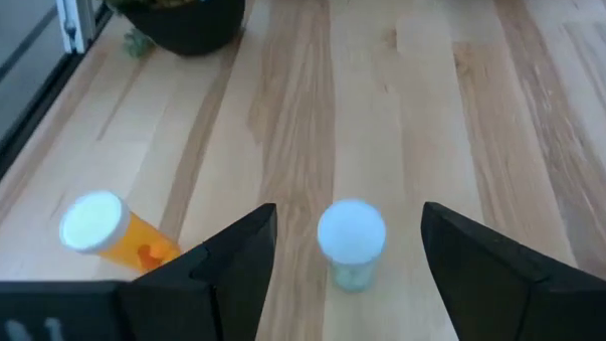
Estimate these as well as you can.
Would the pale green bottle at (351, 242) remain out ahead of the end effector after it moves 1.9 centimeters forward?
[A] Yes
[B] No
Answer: [B] No
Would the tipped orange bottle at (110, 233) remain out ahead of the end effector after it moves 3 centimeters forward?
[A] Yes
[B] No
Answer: [B] No
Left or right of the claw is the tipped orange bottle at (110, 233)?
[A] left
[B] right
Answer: [A] left
